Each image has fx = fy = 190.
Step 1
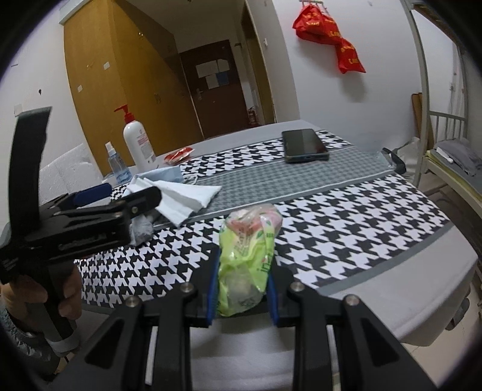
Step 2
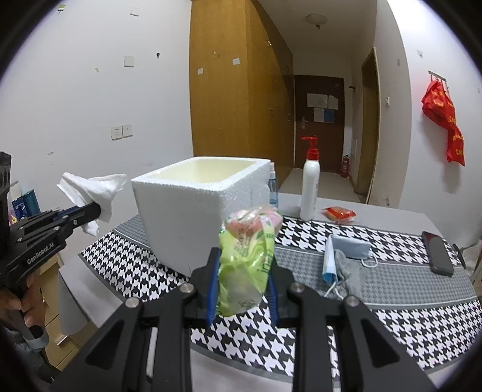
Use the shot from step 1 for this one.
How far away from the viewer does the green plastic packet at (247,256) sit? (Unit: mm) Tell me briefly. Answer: About 99 mm from the camera.
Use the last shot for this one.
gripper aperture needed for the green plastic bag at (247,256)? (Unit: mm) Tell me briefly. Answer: Maybe 29 mm.
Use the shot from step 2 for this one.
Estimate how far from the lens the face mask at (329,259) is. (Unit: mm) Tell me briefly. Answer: Around 251 mm.
